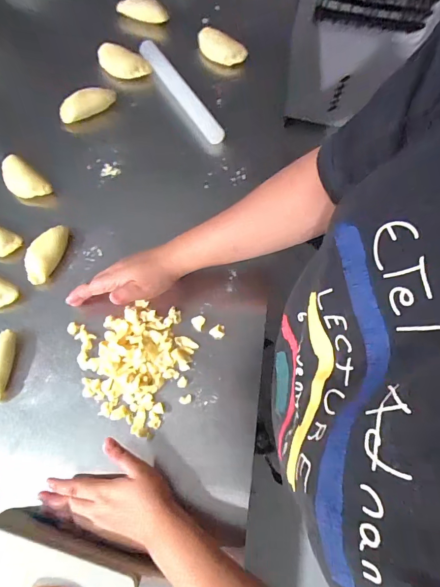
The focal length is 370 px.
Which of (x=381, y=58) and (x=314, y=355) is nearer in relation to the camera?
(x=314, y=355)

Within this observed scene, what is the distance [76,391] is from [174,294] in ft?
0.592

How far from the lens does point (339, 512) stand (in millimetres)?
161

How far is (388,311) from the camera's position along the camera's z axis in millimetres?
194

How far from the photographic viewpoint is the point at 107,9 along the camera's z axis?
0.677 m

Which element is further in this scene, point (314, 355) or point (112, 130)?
point (112, 130)

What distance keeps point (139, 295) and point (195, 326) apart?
0.302 ft

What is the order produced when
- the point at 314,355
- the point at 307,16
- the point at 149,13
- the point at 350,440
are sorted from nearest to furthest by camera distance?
1. the point at 350,440
2. the point at 314,355
3. the point at 149,13
4. the point at 307,16

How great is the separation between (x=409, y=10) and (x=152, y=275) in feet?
4.434

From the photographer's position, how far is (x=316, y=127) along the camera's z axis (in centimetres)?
159.9

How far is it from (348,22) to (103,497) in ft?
4.927

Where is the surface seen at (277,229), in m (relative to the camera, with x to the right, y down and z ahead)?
(0.060, -0.066, 0.398)

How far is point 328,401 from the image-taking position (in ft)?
0.707

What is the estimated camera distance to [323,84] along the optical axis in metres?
1.446

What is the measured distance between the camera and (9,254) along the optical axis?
514 millimetres

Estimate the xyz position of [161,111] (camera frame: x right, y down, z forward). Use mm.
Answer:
(-101, -306, 642)

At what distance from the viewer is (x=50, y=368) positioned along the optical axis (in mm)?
464

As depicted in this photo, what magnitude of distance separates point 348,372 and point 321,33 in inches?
55.67

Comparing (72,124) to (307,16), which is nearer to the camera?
(72,124)

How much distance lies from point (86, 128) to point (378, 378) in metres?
0.596

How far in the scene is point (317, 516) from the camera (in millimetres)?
171

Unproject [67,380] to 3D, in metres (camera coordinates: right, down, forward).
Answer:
(-0.199, 0.114, 0.460)

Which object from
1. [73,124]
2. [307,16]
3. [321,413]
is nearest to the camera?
[321,413]
